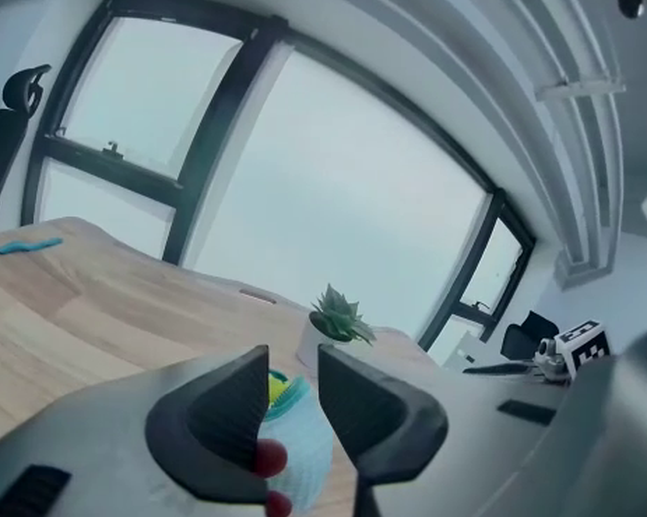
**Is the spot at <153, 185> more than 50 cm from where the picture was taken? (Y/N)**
Y

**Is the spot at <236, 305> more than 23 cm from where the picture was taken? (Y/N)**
Y

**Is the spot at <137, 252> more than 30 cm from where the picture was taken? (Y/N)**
Y

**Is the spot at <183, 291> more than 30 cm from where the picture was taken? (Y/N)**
Y

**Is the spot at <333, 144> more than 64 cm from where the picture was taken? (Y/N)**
Y

